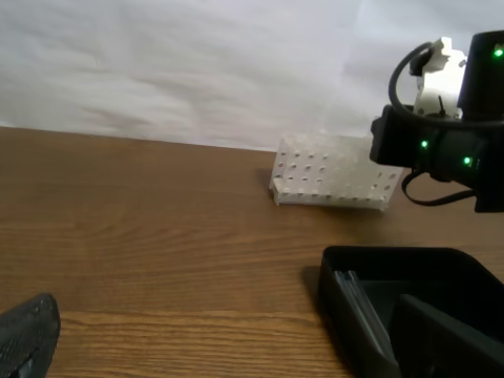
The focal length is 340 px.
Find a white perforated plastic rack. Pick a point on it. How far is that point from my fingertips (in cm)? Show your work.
Where the fingertips would meet: pixel (222, 315), depth ≈ 9.6 cm
White perforated plastic rack: pixel (328, 174), depth ≈ 48.9 cm
Ahead = object depth − fingertip depth = 48.9 − 9.6 = 39.3 cm
Right of the fingertips ≈ 15.3 cm
Down from the fingertips ≈ -5.7 cm
Total distance = √(ahead² + right² + down²) = √(39.3² + 15.3² + (-5.7)²) = 42.6 cm
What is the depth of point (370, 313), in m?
0.335
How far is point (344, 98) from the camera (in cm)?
63.0
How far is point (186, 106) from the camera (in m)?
0.613
